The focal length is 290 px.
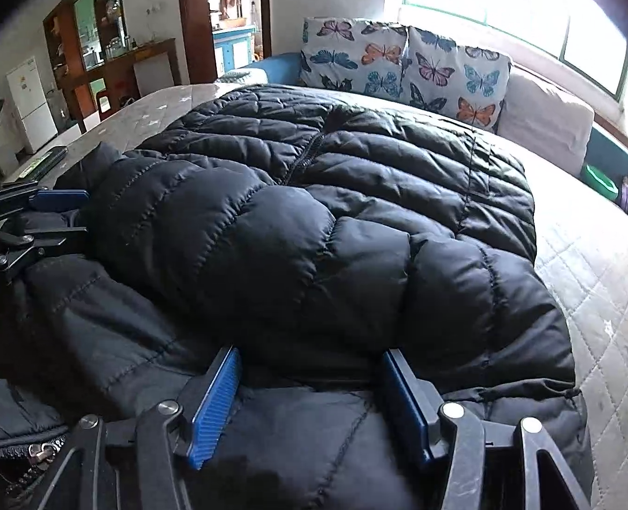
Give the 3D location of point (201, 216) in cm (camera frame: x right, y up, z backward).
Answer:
(-6.0, 2.1, -14.2)

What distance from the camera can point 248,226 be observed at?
0.14m

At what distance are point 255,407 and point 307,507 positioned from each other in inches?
1.99

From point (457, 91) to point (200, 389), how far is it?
5.222 ft

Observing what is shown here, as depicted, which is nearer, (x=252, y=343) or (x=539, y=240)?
(x=252, y=343)

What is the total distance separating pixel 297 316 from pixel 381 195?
113 millimetres

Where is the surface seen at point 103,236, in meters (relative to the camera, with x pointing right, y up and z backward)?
(-0.136, 0.015, -0.147)

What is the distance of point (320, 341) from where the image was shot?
11.9 centimetres

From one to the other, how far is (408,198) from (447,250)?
0.243 feet

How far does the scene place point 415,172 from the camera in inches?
8.33

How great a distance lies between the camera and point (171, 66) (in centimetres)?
185.7

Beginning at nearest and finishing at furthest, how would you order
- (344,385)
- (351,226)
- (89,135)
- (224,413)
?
(224,413), (344,385), (351,226), (89,135)

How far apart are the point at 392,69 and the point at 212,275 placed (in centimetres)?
157.8

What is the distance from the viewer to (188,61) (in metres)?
1.86

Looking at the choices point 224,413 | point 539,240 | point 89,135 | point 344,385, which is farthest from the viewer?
point 89,135

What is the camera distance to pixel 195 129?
274 mm

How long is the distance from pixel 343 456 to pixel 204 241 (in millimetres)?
114

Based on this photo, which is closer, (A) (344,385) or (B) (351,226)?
(A) (344,385)

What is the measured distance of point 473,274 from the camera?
11.4 centimetres

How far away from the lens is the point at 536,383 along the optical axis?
0.09 metres

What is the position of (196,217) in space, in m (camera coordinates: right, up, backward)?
(-0.063, 0.021, -0.142)

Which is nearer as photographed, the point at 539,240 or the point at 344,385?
the point at 344,385

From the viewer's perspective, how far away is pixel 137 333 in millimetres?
113
